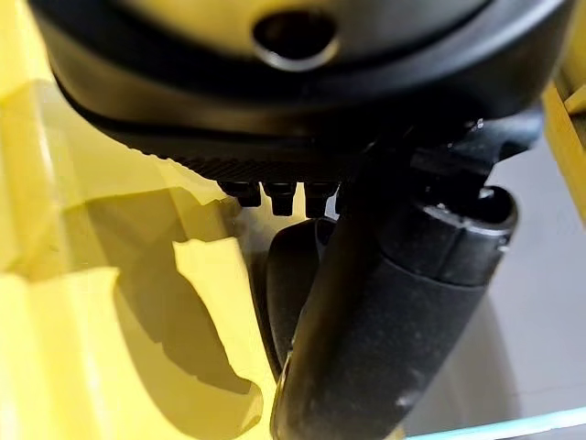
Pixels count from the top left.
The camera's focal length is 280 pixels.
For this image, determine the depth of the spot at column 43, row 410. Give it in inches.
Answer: 2.7 inches, roughly.
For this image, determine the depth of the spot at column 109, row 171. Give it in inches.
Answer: 3.8 inches, roughly.
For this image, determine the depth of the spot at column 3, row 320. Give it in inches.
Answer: 2.8 inches, roughly.
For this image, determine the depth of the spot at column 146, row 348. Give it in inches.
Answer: 3.6 inches, roughly.
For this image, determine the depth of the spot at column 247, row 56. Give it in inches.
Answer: 1.9 inches, roughly.
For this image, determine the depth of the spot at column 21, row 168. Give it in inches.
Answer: 3.1 inches, roughly.
